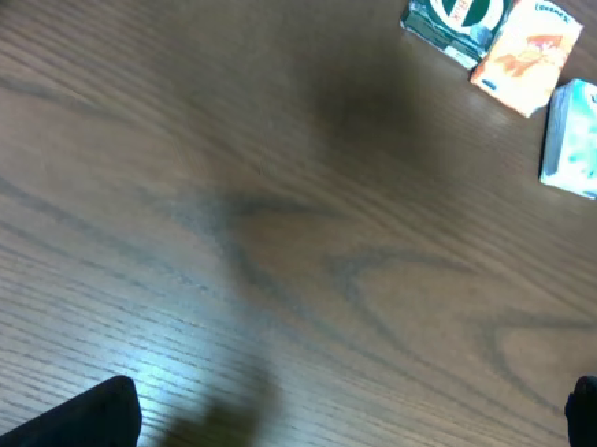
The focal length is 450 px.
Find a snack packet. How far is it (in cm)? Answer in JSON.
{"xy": [582, 164], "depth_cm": 30.7}
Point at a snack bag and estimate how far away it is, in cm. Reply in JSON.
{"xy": [518, 70], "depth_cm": 30.0}
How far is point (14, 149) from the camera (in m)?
0.24
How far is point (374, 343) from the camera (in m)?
0.29
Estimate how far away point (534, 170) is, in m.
0.33
